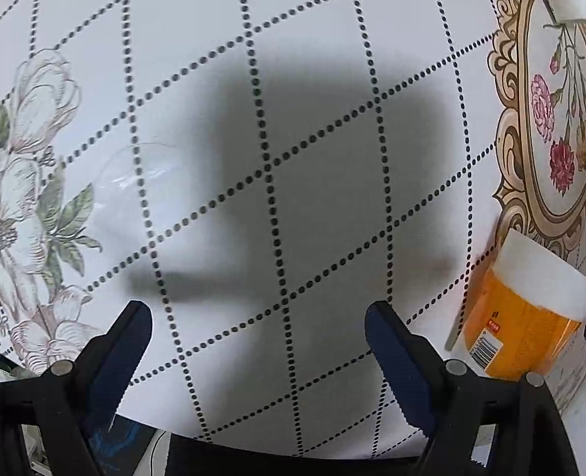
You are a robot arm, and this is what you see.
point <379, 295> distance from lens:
31 centimetres
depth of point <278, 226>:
27 centimetres
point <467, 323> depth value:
31 centimetres
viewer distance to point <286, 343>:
30 centimetres
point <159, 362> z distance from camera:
28 centimetres
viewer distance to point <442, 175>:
29 centimetres
